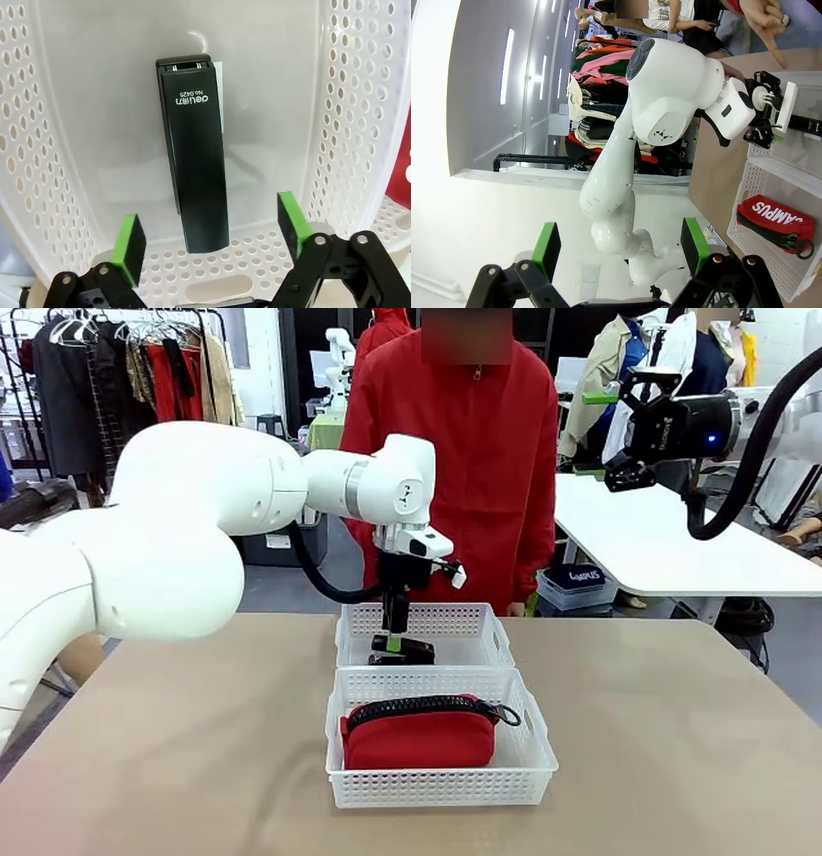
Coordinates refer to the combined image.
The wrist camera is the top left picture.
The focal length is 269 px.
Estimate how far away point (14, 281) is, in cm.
146.6
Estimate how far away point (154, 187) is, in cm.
19.4
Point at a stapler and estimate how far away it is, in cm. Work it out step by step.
Position in the image: (192, 168)
Endpoints: (169, 157), (223, 150)
Span in pixels = √((223 − 169)² + (157 − 150)²) = 54 px
Real span ≈ 2.8 cm
Distance from the camera = focal length × real span / span in pixels = 269 × 2.8 / 54 = 13.9 cm
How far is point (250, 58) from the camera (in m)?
0.16
